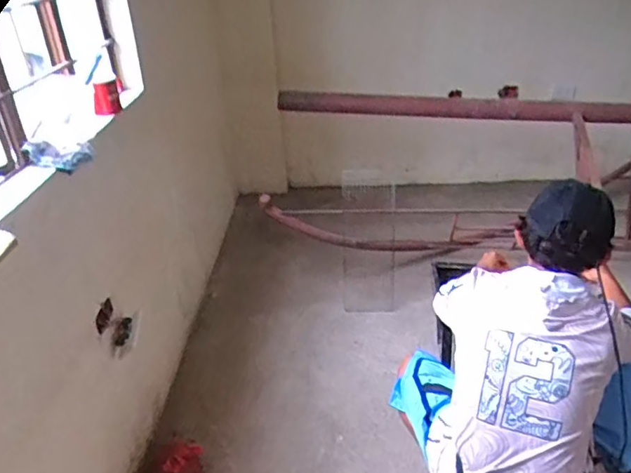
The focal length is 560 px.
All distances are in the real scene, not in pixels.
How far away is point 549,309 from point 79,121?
125.3 centimetres

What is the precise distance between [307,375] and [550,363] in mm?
1121

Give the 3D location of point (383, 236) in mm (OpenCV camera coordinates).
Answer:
(311, -2, 2532)

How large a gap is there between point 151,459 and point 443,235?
1506 mm

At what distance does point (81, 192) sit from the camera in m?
1.466

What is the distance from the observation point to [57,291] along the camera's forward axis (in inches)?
49.09

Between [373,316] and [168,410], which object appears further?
[373,316]

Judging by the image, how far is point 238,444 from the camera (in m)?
1.780

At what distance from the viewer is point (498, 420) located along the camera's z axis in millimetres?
1158

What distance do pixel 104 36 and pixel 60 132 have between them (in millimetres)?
577

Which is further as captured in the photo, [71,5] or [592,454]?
[71,5]

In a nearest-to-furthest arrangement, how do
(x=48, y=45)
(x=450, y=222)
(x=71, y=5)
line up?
(x=48, y=45), (x=71, y=5), (x=450, y=222)

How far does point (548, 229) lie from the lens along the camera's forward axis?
122.8 centimetres

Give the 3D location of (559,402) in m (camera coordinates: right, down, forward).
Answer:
(0.499, 0.339, 1.115)

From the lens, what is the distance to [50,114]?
1493 mm

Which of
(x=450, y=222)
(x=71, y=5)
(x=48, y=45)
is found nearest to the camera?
(x=48, y=45)

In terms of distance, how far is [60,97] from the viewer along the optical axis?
1516mm

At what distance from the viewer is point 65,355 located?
1280mm

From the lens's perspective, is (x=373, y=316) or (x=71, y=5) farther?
(x=373, y=316)

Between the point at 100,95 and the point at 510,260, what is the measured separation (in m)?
1.850

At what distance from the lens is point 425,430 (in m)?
1.423

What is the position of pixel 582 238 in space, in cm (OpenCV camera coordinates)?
(57.4, 0.5, 116.9)

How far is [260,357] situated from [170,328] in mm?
354
